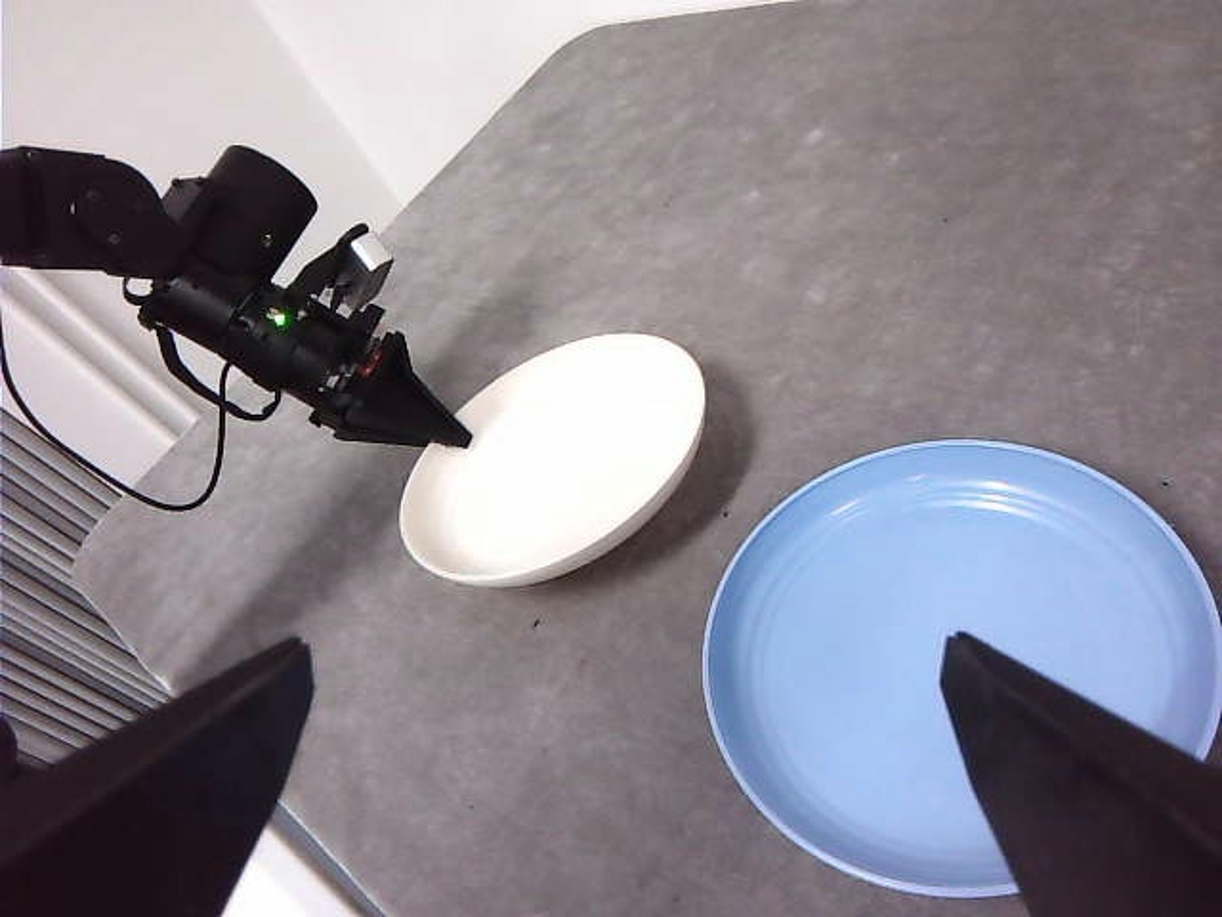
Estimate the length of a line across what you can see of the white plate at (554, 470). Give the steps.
Physical size ≈ 19.4 cm
Opposite edges: (417, 562), (695, 363)
Size in the image = √((695 - 417)² + (562 - 363)²) = 342 px
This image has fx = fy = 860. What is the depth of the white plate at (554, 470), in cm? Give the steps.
Depth = focal length · physical size / size in the image = 860 · 19.4 / 342 = 48.8 cm
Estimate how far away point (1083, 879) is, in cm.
9.1
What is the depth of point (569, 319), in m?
0.643
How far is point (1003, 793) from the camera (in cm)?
10.6
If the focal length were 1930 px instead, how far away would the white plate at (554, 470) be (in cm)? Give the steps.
Depth = focal length · physical size / size in the image = 1930 · 19.4 / 342 = 109.5 cm
